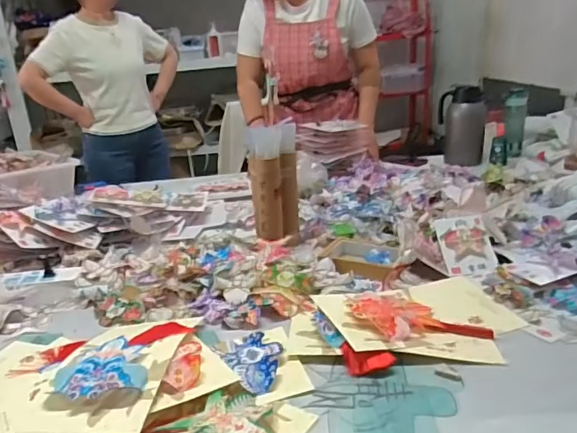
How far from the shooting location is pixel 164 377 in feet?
2.166

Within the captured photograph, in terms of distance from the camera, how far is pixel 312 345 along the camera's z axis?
77.4cm

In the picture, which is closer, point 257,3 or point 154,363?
point 154,363

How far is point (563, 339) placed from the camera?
30.77 inches

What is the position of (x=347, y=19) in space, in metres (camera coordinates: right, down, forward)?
(0.212, -0.718, 1.799)

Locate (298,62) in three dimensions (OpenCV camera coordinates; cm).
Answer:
(3.5, -56.2, 179.0)

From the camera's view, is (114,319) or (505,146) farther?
(505,146)

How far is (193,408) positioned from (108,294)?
1.327ft

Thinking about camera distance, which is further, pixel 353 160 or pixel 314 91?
pixel 314 91

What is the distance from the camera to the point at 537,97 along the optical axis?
2.507 metres

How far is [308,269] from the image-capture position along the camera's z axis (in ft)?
3.346

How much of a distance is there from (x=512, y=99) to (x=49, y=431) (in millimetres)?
1798

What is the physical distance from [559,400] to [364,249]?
1.691 feet

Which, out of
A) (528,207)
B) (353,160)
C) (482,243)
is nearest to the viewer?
(482,243)

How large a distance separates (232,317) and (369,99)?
1.257 meters

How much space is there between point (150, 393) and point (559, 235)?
933 mm

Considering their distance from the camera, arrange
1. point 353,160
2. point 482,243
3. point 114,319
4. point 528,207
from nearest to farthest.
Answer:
point 114,319 → point 482,243 → point 528,207 → point 353,160

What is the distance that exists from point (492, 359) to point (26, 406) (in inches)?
26.17

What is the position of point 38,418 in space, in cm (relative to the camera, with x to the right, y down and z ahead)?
(-32.6, 26.3, 60.9)

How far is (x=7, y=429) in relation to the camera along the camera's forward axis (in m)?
0.592

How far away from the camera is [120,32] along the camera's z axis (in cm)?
190.3

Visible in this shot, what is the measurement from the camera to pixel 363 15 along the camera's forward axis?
5.944ft

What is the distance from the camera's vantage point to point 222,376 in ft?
2.282
